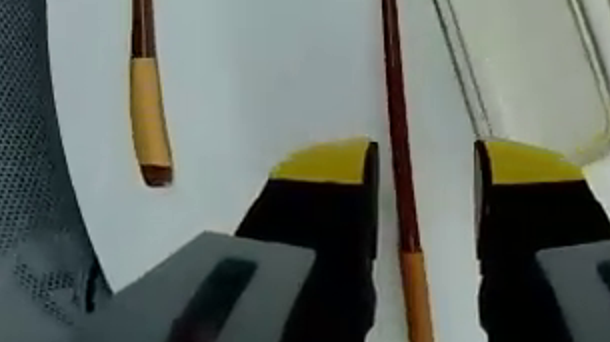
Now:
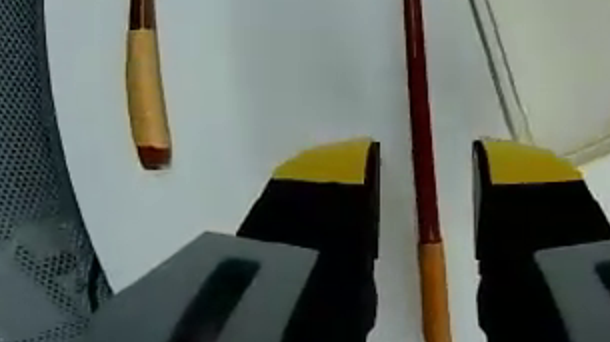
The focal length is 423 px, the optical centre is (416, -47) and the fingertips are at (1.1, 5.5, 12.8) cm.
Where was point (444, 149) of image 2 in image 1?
[422, 164]
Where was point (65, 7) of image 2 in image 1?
[68, 30]
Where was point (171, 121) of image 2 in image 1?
[171, 142]
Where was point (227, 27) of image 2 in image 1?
[222, 55]
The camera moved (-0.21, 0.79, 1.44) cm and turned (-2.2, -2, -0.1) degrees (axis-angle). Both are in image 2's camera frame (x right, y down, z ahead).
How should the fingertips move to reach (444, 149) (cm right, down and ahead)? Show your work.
Match in image 1: (422, 164)
Lens distortion: too large to triangulate
Depth: about 13.1 cm
Right of the camera: about 1.0 cm
Down from the camera: about 6.6 cm
Offset = (right, down, depth) - fingertips = (1.0, 6.6, 13.1) - (1.1, 5.5, 12.8) = (-0.1, 1.1, 0.3) cm
Between the fingers? maybe
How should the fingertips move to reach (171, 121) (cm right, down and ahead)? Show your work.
Match in image 1: (171, 142)
Lens distortion: too large to triangulate
Depth: about 13.3 cm
Right of the camera: about -9.4 cm
Down from the camera: about 6.4 cm
Offset = (right, down, depth) - fingertips = (-9.4, 6.4, 13.3) - (1.1, 5.5, 12.8) = (-10.5, 0.9, 0.5) cm
Between the fingers? no
